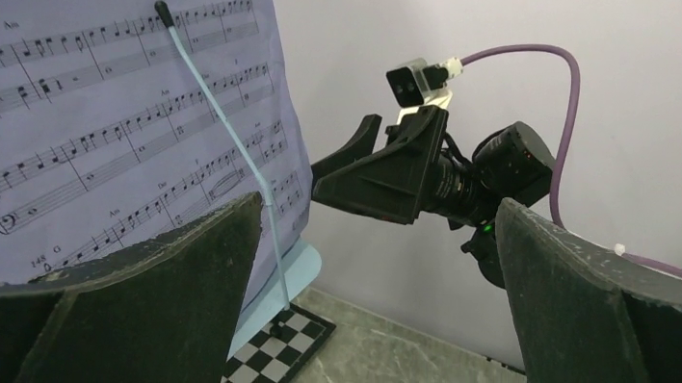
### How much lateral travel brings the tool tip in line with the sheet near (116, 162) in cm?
12.7 centimetres left.

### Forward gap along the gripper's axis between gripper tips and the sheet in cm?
About 3.9 centimetres.

